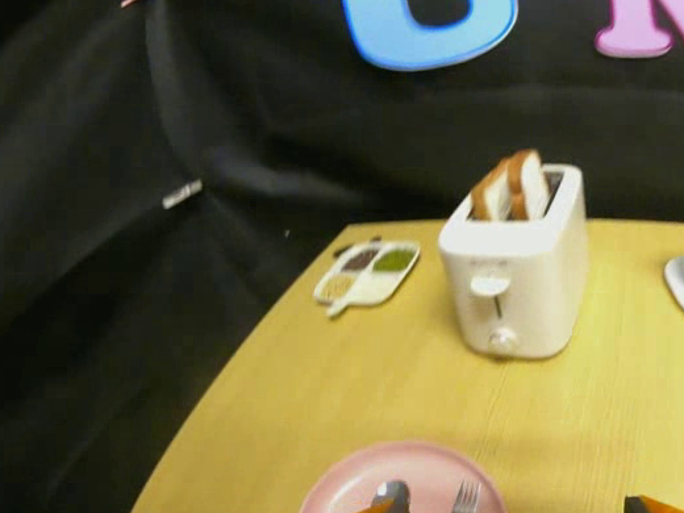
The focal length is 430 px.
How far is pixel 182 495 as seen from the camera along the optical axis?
44.5 cm

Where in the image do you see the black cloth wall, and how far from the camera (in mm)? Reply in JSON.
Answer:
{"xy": [483, 134], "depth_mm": 691}

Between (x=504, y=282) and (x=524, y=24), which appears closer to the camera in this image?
(x=504, y=282)

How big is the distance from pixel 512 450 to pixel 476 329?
160mm

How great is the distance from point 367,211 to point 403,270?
0.891 feet

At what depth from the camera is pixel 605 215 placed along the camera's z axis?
65.1cm

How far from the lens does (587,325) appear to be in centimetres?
44.2

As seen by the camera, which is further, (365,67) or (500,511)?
(365,67)

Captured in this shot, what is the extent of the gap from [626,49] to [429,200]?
48.3cm

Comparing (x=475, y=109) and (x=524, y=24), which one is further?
(x=475, y=109)

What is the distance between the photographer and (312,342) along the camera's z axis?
623mm

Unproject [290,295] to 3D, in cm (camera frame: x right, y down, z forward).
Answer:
(-9.8, 7.7, 80.3)

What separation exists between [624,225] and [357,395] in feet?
1.80

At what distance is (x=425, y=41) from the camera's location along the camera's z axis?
2.066ft

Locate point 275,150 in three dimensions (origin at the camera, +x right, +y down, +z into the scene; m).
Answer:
(-0.166, -0.272, 0.951)

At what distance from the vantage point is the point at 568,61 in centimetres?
53.5

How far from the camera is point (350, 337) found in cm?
60.0

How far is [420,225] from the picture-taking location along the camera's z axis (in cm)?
87.6
